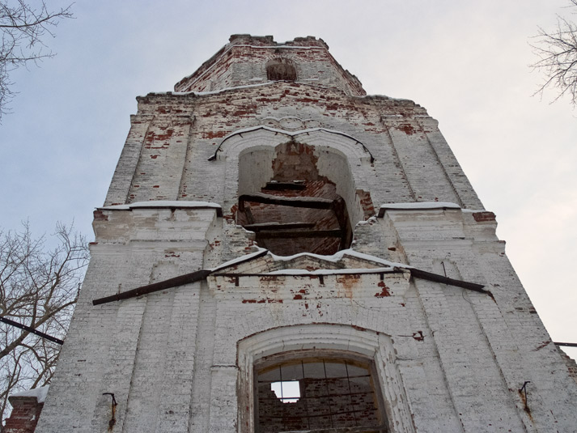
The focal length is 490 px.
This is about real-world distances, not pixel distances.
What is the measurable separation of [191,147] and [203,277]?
3.22 metres

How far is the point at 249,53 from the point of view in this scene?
1220cm

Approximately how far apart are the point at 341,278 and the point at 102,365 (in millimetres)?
2666

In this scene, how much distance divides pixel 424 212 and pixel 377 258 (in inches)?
42.7

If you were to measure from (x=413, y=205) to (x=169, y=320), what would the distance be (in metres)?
3.53

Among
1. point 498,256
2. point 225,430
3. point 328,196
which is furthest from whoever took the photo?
point 328,196

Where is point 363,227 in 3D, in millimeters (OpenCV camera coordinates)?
(998, 150, 6551)

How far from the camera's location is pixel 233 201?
694 cm

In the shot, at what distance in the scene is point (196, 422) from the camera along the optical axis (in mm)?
4342

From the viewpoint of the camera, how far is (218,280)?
5437 mm

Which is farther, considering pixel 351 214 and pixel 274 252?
pixel 274 252

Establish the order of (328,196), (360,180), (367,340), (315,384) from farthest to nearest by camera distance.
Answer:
(328,196), (315,384), (360,180), (367,340)

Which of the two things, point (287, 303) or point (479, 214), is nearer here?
point (287, 303)

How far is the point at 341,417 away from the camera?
8.59 meters

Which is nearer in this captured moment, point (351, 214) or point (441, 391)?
point (441, 391)

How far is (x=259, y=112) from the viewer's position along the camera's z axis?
29.9ft

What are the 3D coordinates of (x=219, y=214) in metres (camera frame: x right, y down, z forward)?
(-0.91, -0.02, 6.47)

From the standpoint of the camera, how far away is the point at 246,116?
29.6 feet

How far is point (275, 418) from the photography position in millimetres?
8708

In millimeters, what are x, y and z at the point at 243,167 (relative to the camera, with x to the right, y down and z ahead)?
(-744, -825, 8196)

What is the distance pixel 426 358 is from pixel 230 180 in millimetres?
3838

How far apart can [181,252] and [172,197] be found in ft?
4.37

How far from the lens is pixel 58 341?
5170mm
